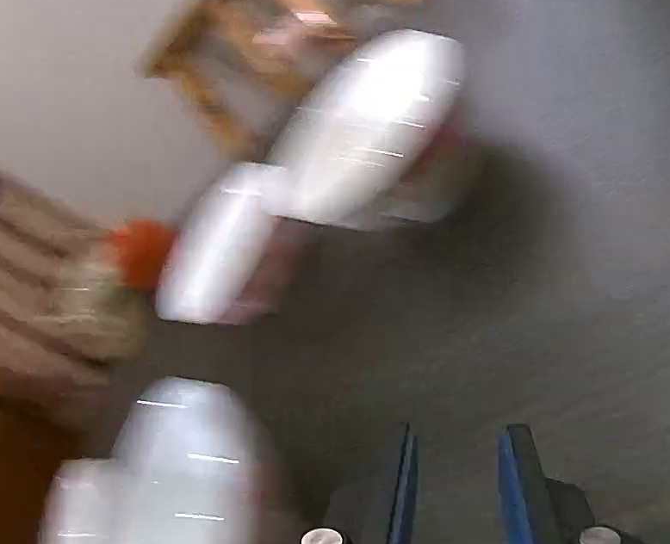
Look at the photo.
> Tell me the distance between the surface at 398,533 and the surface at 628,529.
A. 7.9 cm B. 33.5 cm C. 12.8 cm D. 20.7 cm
A
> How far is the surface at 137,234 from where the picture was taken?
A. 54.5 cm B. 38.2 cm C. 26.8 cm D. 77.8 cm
A
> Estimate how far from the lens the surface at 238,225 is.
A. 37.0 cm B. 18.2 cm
A
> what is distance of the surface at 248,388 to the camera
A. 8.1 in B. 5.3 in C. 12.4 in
C
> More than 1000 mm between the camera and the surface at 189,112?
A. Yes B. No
B
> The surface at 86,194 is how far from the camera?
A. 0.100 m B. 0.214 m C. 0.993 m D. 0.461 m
C
